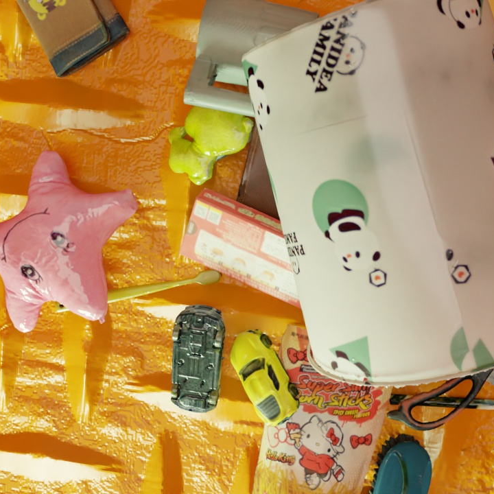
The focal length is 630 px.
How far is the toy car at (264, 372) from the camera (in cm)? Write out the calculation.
Opposite edges: (240, 332), (286, 419)
Actual size across the line of sight ≈ 10.1 cm
Apparent size = √((286 - 240)² + (419 - 332)²) = 98 px
Distance = focal length · actual size / apparent size = 630 · 10.1 / 98 = 64.9 cm
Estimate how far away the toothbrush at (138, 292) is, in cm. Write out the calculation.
Opposite edges: (57, 306), (221, 274)
Actual size across the line of sight ≈ 18.2 cm
Apparent size = √((221 - 57)² + (306 - 274)²) = 167 px
Distance = focal length · actual size / apparent size = 630 · 18.2 / 167 = 68.7 cm
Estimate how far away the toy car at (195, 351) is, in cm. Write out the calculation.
Opposite edges: (199, 305), (197, 412)
Actual size across the line of sight ≈ 11.5 cm
Apparent size = √((199 - 197)² + (412 - 305)²) = 107 px
Distance = focal length · actual size / apparent size = 630 · 11.5 / 107 = 67.7 cm
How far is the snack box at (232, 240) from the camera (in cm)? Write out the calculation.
Opposite edges: (181, 243), (298, 297)
Actual size across the line of sight ≈ 13.2 cm
Apparent size = √((298 - 181)² + (297 - 243)²) = 129 px
Distance = focal length · actual size / apparent size = 630 · 13.2 / 129 = 64.5 cm
